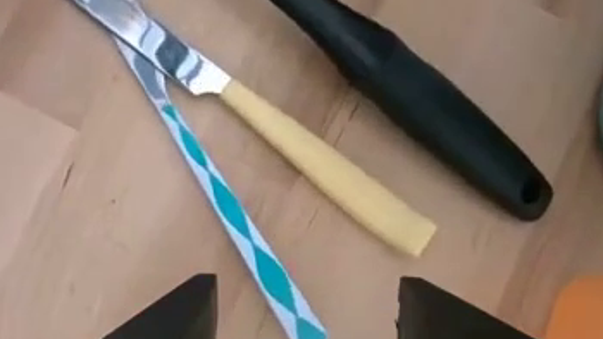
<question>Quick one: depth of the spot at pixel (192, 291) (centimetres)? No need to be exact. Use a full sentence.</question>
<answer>The distance between the lens and the spot at pixel (192, 291) is 9 cm.</answer>
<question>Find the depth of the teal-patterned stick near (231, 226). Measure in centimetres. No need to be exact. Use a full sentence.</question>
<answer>The range from the camera to the teal-patterned stick near (231, 226) is 23 cm.</answer>
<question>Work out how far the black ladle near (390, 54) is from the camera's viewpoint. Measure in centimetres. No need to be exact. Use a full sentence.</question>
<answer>Relative to the camera, the black ladle near (390, 54) sits at a depth of 24 cm.</answer>
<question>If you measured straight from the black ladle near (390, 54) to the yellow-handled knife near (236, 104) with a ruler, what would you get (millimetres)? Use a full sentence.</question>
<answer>In the real scene, the black ladle near (390, 54) and the yellow-handled knife near (236, 104) are separated by 68 mm, point to point.</answer>
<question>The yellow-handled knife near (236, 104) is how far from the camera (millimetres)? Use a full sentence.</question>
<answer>From where the picture was taken, the yellow-handled knife near (236, 104) is about 240 mm away.</answer>
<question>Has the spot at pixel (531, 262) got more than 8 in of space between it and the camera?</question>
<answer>Yes.</answer>
